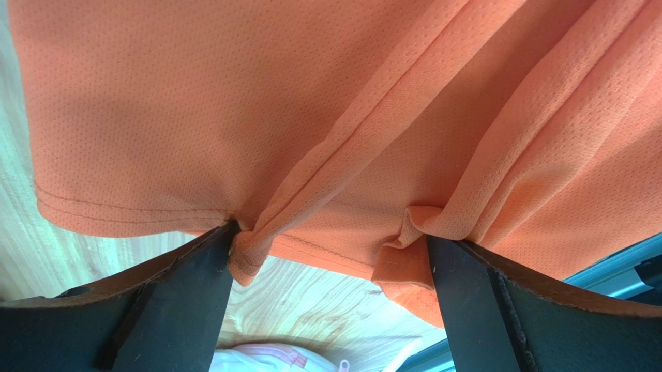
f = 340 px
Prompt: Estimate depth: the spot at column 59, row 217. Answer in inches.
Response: 4.9 in

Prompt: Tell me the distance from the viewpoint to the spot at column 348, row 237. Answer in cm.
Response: 14.7 cm

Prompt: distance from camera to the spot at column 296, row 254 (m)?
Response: 0.155 m

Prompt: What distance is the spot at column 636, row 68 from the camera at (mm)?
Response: 85 mm

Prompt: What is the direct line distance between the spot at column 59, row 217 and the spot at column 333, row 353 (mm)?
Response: 242 mm

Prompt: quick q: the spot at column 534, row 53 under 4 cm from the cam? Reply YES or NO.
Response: NO

